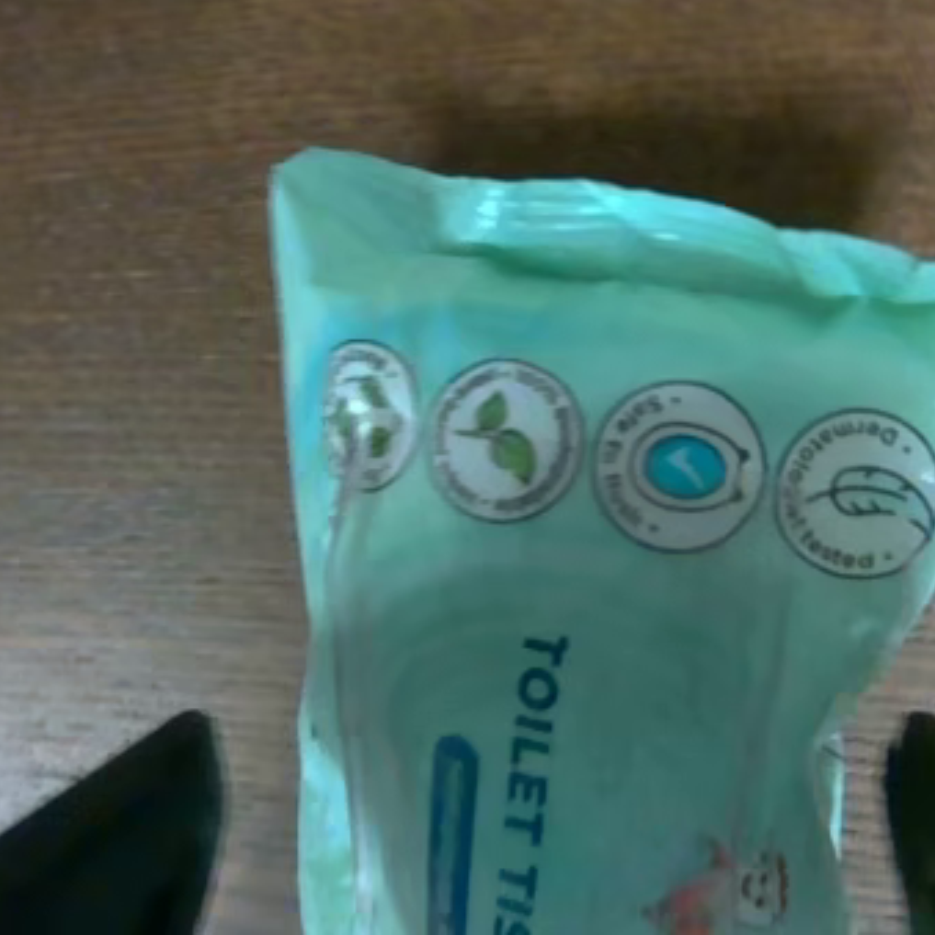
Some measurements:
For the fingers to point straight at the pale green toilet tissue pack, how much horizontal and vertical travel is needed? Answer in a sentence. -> The horizontal and vertical correction to target the pale green toilet tissue pack is 1.0 cm to the right and 4.2 cm up.
